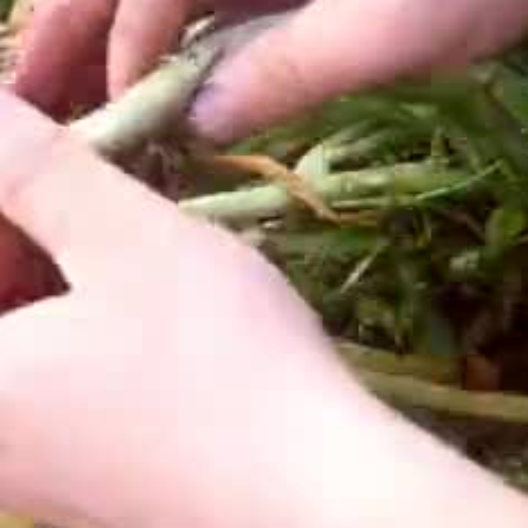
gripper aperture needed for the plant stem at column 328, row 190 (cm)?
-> 1.1 cm
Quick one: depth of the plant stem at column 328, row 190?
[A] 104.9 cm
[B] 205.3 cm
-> A
